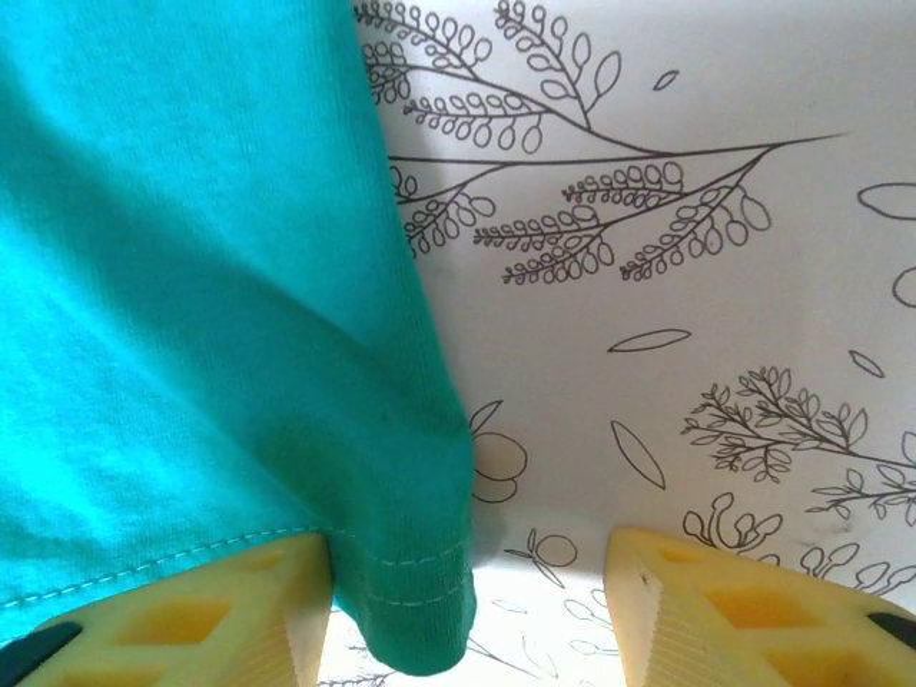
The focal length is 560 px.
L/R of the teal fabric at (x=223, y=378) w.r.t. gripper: Left.
